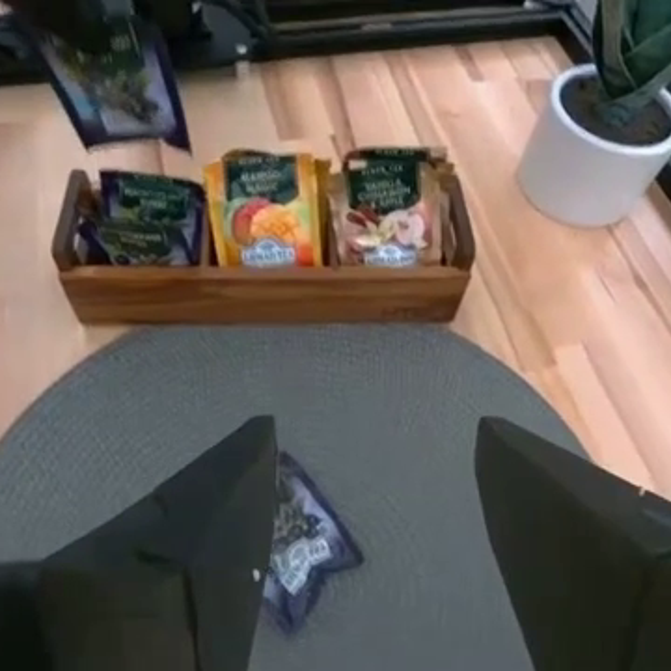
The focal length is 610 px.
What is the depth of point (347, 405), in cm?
36.9
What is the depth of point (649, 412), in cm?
38.2
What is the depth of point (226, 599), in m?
0.069
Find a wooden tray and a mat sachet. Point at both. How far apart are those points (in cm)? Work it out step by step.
Wooden tray: pixel (202, 295), depth ≈ 36.9 cm
Mat sachet: pixel (114, 82), depth ≈ 27.4 cm
Difference across the image ≈ 9.3 cm
Depth difference = 36.9 − 27.4 = 9.5 cm
Distance = √(difference across the image² + depth difference²) = √(9.3² + 9.5²) = 13.3 cm
